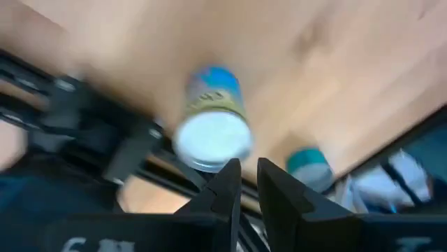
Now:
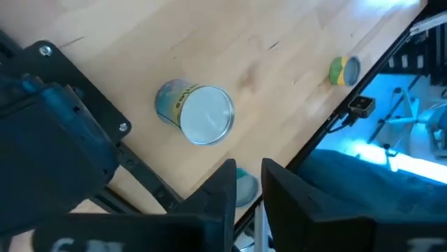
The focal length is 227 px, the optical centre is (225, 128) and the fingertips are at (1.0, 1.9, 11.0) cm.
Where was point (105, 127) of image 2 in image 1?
[136, 135]
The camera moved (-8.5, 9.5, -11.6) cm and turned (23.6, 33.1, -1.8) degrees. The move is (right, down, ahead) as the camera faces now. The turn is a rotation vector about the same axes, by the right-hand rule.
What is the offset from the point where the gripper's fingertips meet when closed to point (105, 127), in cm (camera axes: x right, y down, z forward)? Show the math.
In image 1: (136, 135)
Lens distortion: small
With the camera's turn undone = (136, 135) rotated by (-23.6, -33.1, 1.8) degrees = (-137, 271)
Parallax in x = -137 − 105 = -242 px
Pixels from centre = -137 − 225 = -362 px
Depth = (focal length × move right − pixels from centre × move ahead) ÷ parallax = (227 × (-8.5) − (-362) × (-11.6)) ÷ (-242) = (-1929.5 − 4199.2) ÷ (-242) = -6128.7 ÷ (-242) = 25.3 cm
Right of the camera ≈ -13.5 cm
Down from the camera ≈ -0.2 cm
From the fingertips = (right, down, depth) − fingertips = (-13.5, -0.2, 25.3) − (1.0, 1.9, 11.0) = (-14.5, -2.1, 14.3) cm
Between the fingers? no
